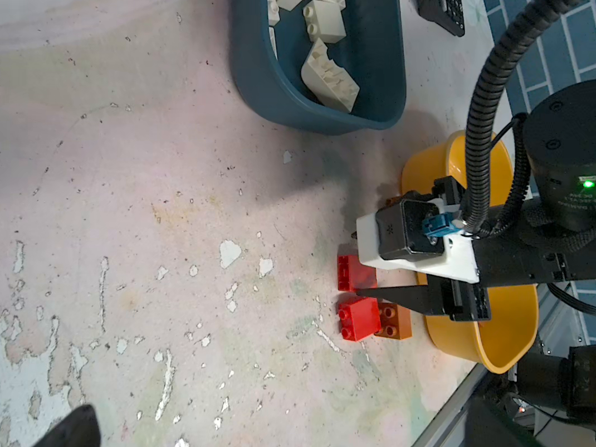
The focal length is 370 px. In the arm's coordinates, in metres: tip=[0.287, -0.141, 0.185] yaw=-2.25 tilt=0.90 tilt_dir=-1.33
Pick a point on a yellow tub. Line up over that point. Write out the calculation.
Yellow tub: at (441, 163)
Going straight down, the gripper lands at: (104, 340)
Offset right in the picture ≈ 0.299 m
Offset up in the picture ≈ 0.144 m
Picture right, in the arm's axes = (cos(yaw), sin(yaw)) = (cos(-2.25), sin(-2.25)) = (-0.628, -0.778)
Picture up, in the arm's axes = (-sin(yaw), cos(yaw)) = (0.778, -0.628)
Move = offset right * picture right + offset up * picture up = 0.299 * (-0.628, -0.778) + 0.144 * (0.778, -0.628) = (-0.076, -0.323) m
Target = tip + move = (0.287, -0.141) + (-0.076, -0.323) = (0.211, -0.464) m
Distance to move = sqrt((-0.076)^2 + (-0.323)^2) = 0.332 m
Lined up before the move (within 0.02 m)? 0.332 >= 0.02, so no
